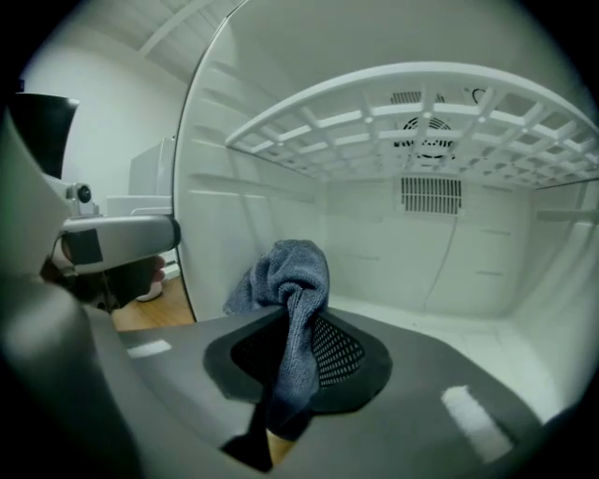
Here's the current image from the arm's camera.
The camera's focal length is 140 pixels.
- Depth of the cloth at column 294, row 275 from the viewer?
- Maybe 10.0 cm.
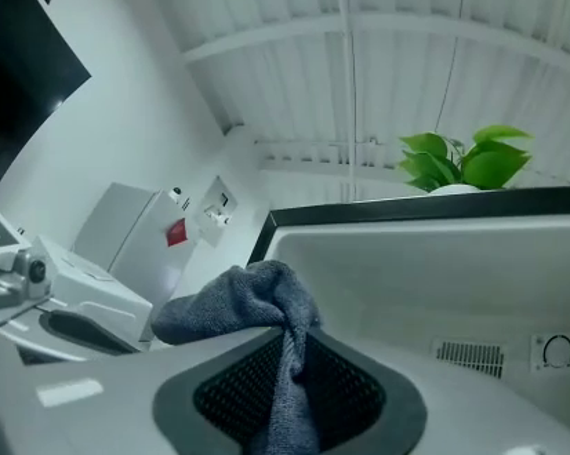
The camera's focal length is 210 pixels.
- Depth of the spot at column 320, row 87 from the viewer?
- Maybe 166.6 cm.
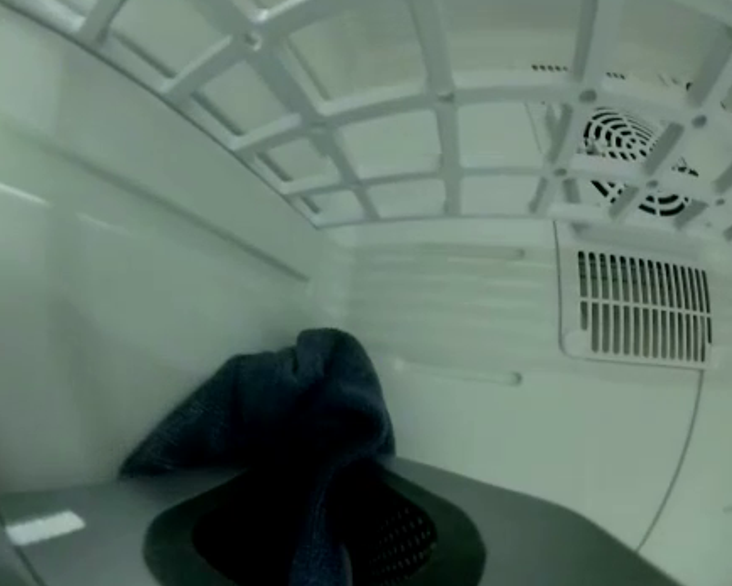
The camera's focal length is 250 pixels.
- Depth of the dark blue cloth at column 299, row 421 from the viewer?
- Maybe 8.7 cm.
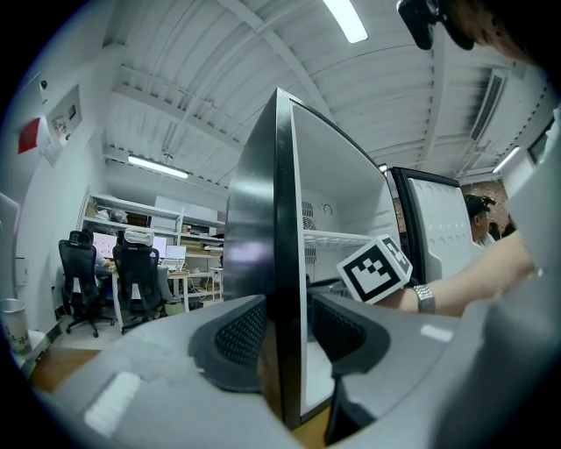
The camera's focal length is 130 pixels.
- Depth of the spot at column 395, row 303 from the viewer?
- Maybe 12.0 cm.
